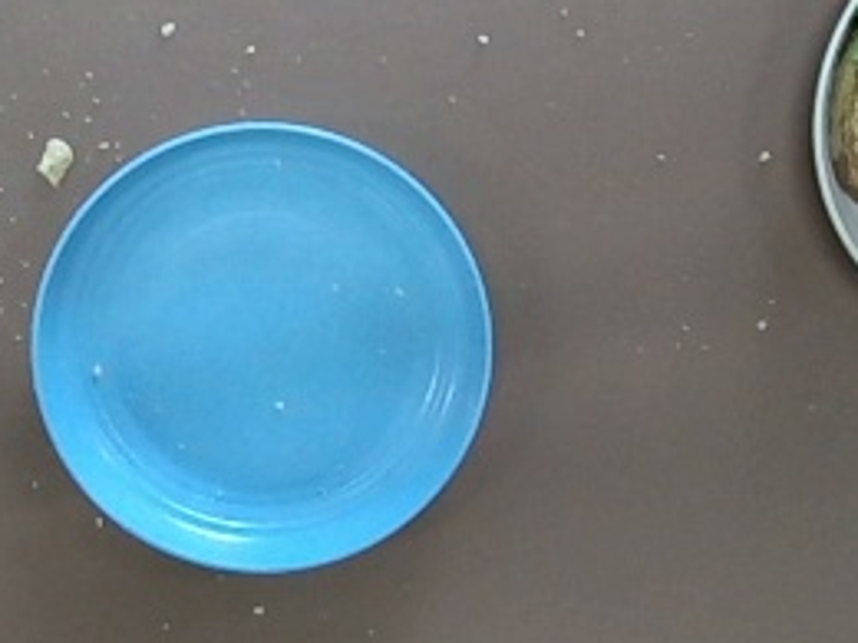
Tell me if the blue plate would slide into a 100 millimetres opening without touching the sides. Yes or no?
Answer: No.
